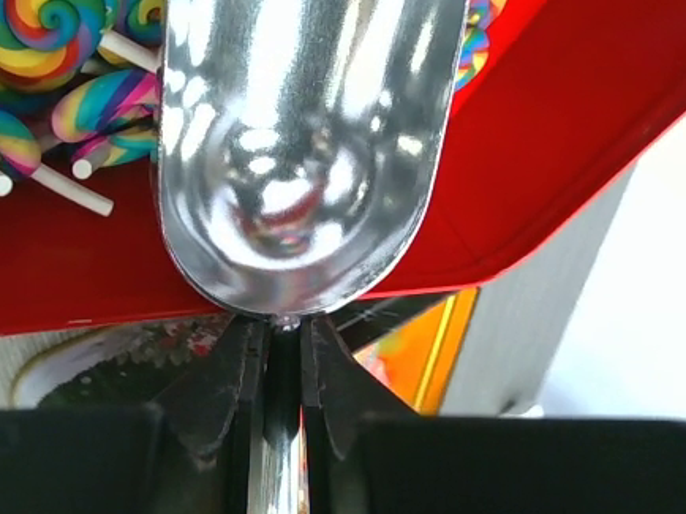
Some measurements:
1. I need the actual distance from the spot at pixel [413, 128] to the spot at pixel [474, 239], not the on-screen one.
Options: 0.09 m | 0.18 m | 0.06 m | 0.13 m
0.09 m
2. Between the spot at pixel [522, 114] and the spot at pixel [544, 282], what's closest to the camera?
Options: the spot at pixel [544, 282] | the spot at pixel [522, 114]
the spot at pixel [522, 114]
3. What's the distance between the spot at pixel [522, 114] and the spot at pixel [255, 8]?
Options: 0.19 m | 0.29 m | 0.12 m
0.12 m
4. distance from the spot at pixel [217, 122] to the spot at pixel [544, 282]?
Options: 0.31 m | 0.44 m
0.44 m
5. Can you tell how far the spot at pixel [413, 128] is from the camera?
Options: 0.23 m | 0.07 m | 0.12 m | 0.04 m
0.12 m
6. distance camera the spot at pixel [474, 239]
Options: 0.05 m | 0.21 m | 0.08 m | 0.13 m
0.21 m
